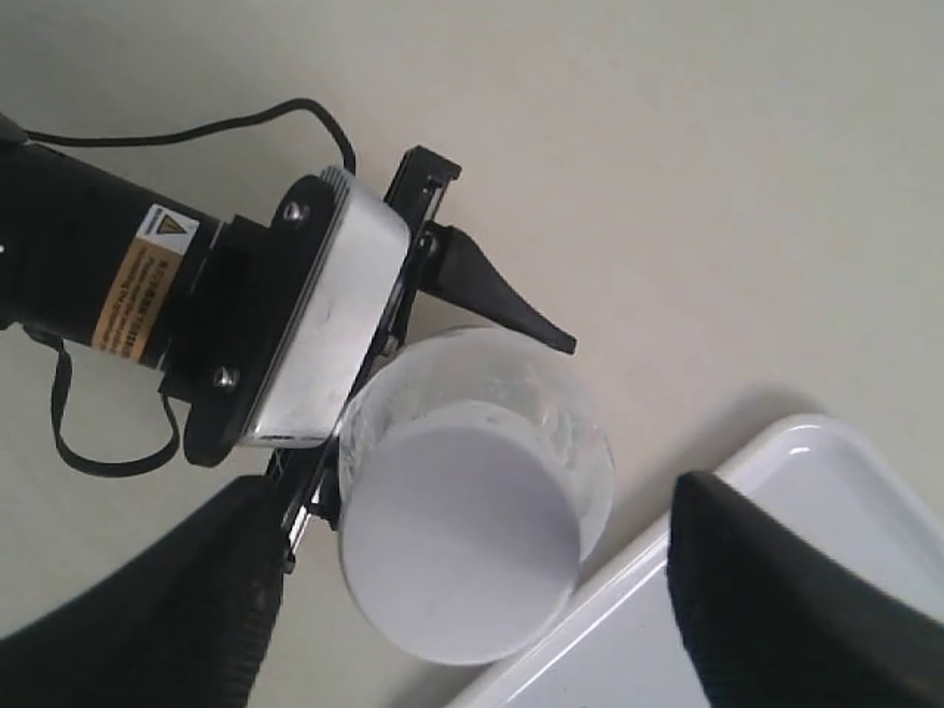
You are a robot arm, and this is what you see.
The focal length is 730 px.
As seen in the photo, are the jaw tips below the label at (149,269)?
yep
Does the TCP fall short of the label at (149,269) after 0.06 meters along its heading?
yep
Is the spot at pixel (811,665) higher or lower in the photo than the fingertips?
lower
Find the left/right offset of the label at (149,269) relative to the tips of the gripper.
104 millimeters left
